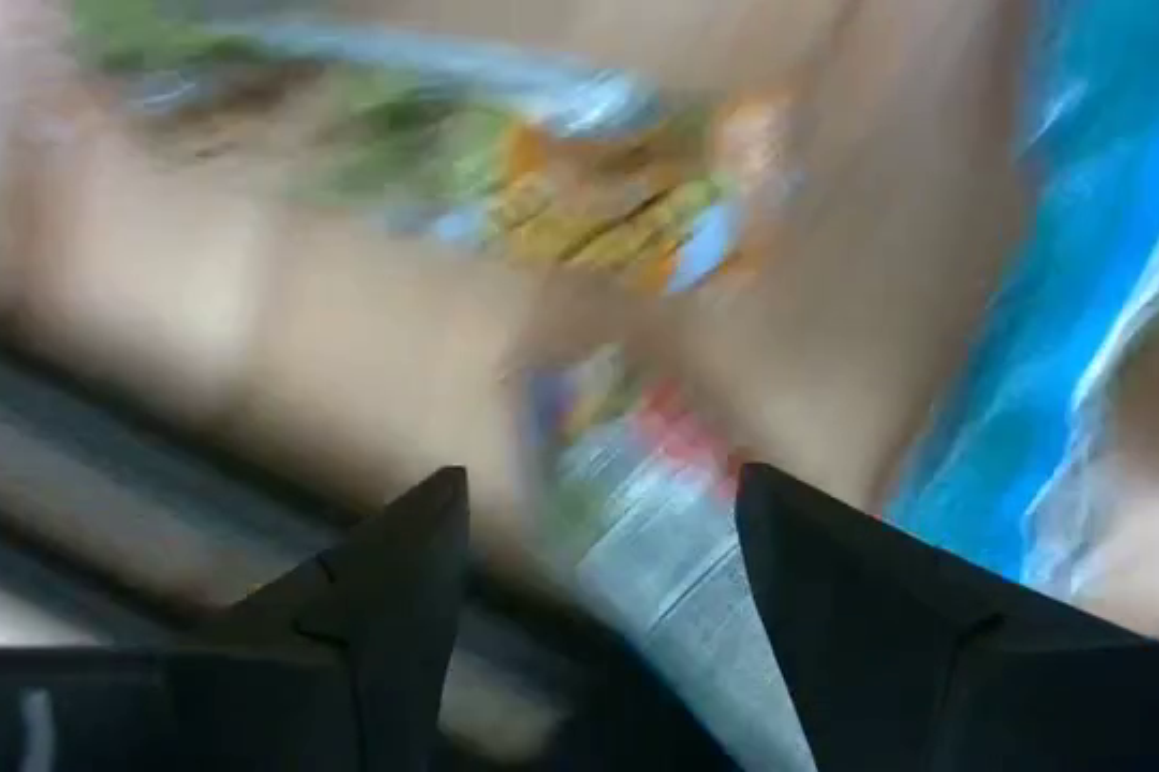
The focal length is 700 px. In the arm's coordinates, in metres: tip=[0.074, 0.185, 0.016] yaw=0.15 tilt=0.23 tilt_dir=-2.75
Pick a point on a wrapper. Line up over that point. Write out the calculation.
Wrapper: at (634, 483)
Spot straight below the gripper: (641, 438)
Offset right in the image ≈ -0.001 m
Offset up in the image ≈ -0.010 m
Image right, in the arm's axes = (cos(yaw), sin(yaw)) = (cos(0.15), sin(0.15)) = (0.989, 0.149)
Image up, in the arm's axes = (-sin(yaw), cos(yaw)) = (-0.149, 0.989)
Move = offset right · image right + offset up · image up = -0.001 · (0.989, 0.149) + (-0.010) · (-0.149, 0.989) = (0.001, -0.010) m
Target = tip + move = (0.074, 0.185) + (0.001, -0.010) = (0.075, 0.175) m
Length of the move = √(0.001² + (-0.010)²) = 0.010 m
Already lined up (within 0.02 m)? 0.010 < 0.02, so yes
